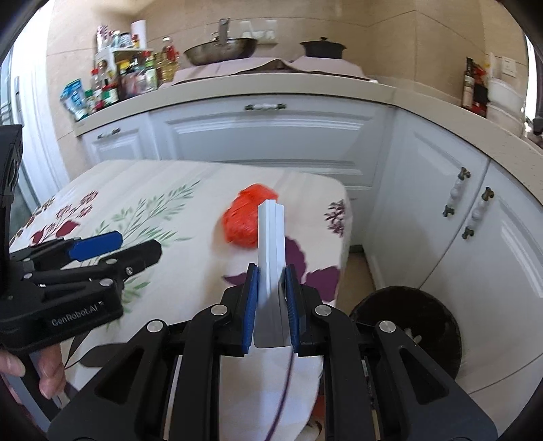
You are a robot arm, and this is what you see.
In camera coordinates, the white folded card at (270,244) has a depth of 127 millimetres.
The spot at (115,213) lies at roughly 281 millimetres from the camera.
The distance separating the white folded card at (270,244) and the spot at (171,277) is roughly 128 millimetres.
